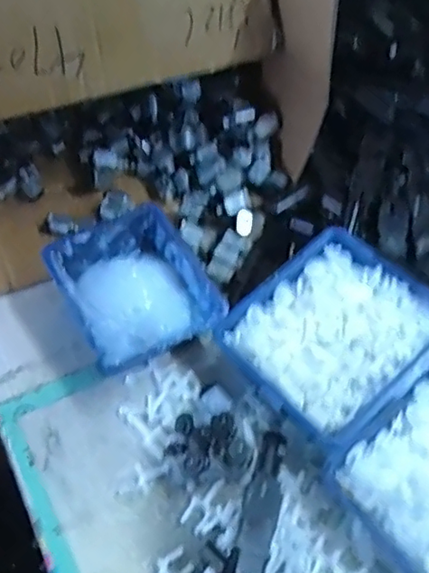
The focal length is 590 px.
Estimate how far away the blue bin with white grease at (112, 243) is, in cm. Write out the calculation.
Endpoints: (99, 222), (169, 348)
Physical size ≈ 11.9 cm
Size in pixels = √((169 - 99)² + (348 - 222)²) = 144 px
Distance from the camera = focal length · physical size / size in pixels = 590 · 11.9 / 144 = 48.8 cm
